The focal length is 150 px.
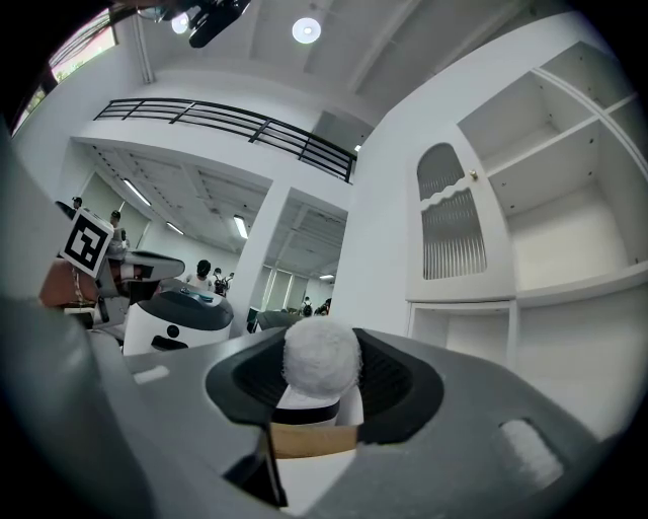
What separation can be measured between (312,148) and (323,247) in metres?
2.25

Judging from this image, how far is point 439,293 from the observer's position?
12.96 inches

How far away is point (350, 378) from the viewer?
0.271 ft

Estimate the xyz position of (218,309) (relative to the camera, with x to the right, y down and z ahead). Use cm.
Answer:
(-50.9, 26.1, 62.4)

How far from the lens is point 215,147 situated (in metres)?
1.33

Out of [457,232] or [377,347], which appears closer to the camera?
[377,347]

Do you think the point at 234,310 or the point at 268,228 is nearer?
the point at 234,310

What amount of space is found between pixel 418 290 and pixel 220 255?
6217 millimetres

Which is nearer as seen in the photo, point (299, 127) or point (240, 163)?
point (240, 163)

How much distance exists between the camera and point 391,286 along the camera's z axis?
31.73 inches

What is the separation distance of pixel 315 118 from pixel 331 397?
3.71 meters

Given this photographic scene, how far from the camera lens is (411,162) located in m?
0.57

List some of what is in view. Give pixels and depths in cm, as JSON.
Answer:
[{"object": "ball", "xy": [320, 358], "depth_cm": 8.5}]

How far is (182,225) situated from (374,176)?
6083mm

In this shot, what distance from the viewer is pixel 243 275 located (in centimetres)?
125.6

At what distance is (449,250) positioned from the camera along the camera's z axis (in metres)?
0.34

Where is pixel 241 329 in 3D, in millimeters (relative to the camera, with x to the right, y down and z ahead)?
(-708, 638, 1136)

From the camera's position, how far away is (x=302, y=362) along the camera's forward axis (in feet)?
0.28
